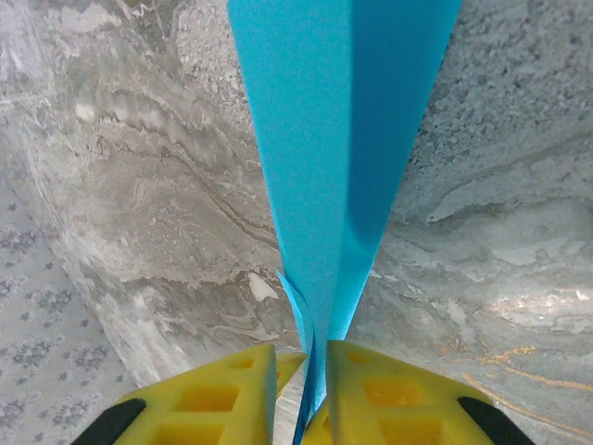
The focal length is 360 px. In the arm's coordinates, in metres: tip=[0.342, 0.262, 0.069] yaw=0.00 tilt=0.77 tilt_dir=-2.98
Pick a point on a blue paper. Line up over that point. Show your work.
Blue paper: at (340, 71)
Where the gripper would land: (401, 267)
Gap right in the image ≈ -0.022 m
Gap up in the image ≈ 0.062 m
Image right, in the arm's axes = (cos(yaw), sin(yaw)) = (cos(0.00), sin(0.00)) = (1.000, 0.000)
Image up, in the arm's axes = (-sin(yaw), cos(yaw)) = (0.000, 1.000)
Move = gap right × image right + gap up × image up = -0.022 × (1.000, 0.000) + 0.062 × (0.000, 1.000) = (-0.022, 0.062) m
Target = tip + move = (0.342, 0.262) + (-0.022, 0.062) = (0.320, 0.324) m
Distance to move = √((-0.022)² + 0.062²) = 0.066 m
Lined up before moving (within 0.02 m)? 0.066 ≥ 0.02, so no
